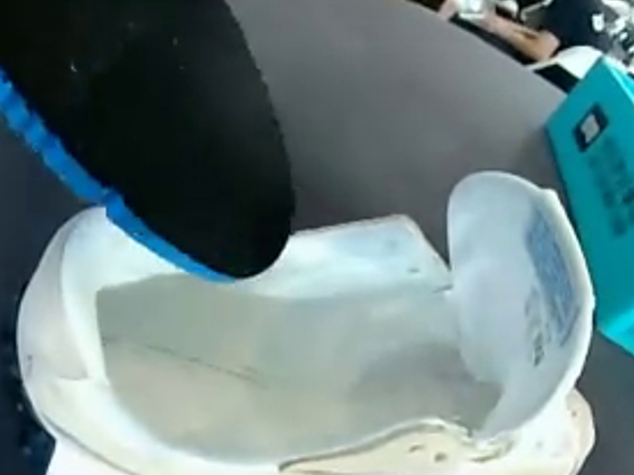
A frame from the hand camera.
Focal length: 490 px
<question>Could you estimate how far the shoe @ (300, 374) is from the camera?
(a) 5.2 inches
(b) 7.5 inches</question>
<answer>b</answer>
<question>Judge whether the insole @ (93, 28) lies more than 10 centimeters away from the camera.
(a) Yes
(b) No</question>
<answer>b</answer>
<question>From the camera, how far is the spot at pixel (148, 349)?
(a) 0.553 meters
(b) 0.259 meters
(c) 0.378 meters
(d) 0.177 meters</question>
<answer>d</answer>
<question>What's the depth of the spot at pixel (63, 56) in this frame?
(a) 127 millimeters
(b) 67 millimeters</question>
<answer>b</answer>
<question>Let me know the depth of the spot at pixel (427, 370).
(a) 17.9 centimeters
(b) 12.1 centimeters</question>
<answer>a</answer>
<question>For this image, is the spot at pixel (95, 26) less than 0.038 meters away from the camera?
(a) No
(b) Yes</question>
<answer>a</answer>
